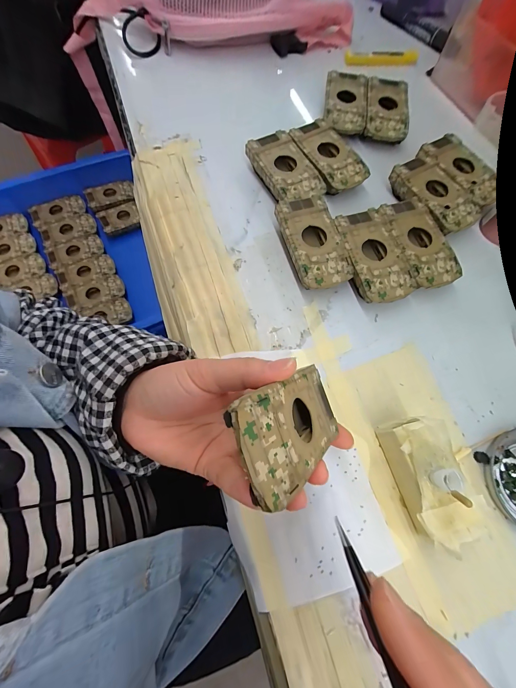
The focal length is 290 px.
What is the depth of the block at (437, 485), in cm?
20.5
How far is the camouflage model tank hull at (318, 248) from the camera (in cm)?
28.1
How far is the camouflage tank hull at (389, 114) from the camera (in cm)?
35.0
